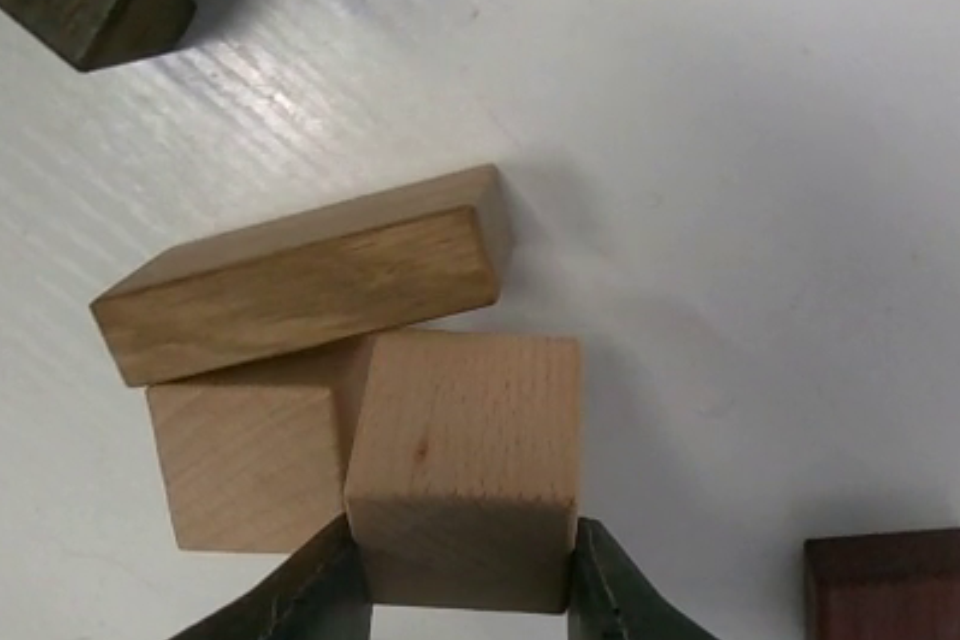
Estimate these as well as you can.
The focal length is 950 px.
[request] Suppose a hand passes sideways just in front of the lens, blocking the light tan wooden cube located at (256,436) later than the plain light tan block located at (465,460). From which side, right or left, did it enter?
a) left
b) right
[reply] b
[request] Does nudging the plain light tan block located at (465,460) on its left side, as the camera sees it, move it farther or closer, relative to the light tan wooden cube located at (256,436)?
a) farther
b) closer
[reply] a
